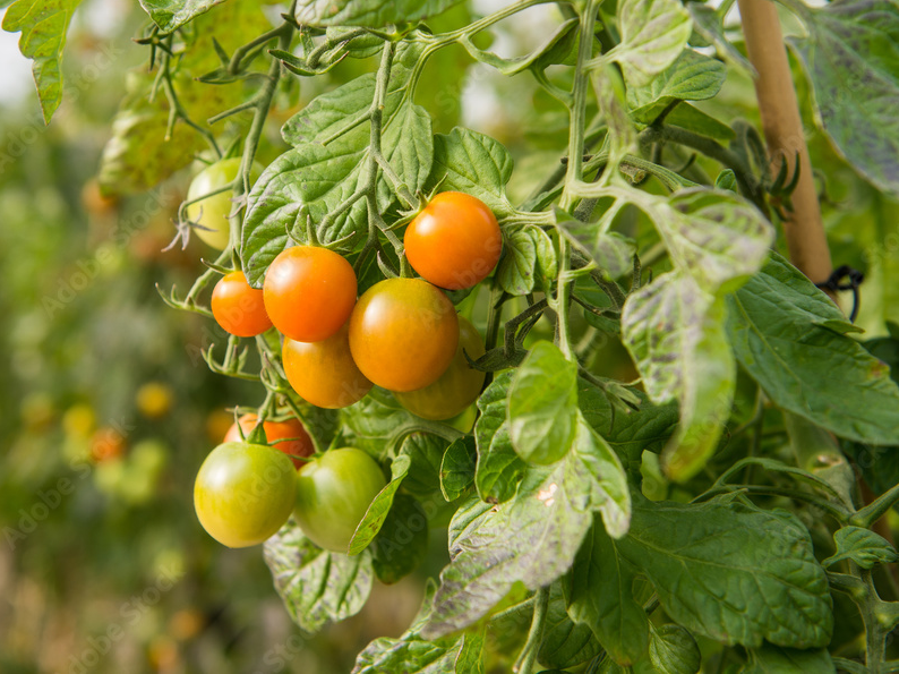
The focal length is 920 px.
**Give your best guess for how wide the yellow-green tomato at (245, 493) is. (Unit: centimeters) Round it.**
I'd say 3 centimeters.

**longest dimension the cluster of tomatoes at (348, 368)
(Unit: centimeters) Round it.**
close to 12 centimeters

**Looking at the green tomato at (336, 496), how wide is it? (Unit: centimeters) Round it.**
I'd put it at 3 centimeters.

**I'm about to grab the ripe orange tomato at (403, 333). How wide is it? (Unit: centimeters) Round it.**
Around 3 centimeters across.

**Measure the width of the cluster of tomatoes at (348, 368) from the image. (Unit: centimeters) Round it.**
Around 7 centimeters across.

